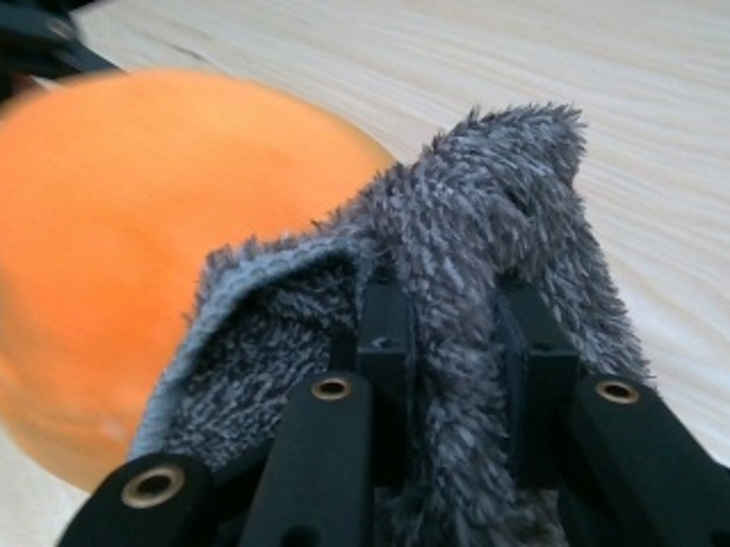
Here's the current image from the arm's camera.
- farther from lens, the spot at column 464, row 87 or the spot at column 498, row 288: the spot at column 464, row 87
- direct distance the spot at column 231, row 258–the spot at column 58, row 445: 60 millimeters
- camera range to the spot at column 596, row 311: 104 millimeters
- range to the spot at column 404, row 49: 343 millimeters
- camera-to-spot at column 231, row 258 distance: 96 millimeters
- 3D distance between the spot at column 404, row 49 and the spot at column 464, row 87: 68 millimeters
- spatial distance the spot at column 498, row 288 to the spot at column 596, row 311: 30 millimeters
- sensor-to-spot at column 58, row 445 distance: 112 millimeters
